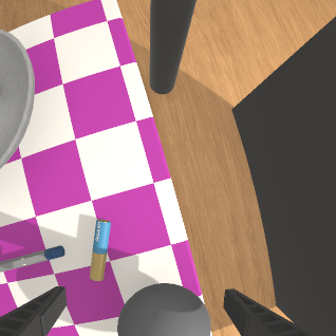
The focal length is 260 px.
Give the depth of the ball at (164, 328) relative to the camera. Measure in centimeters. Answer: 12.2 cm
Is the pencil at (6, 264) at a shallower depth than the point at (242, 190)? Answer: yes
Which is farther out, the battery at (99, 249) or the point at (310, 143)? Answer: the point at (310, 143)
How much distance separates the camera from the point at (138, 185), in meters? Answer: 0.183 m
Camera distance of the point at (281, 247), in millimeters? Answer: 773 mm
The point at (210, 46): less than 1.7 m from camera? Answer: yes
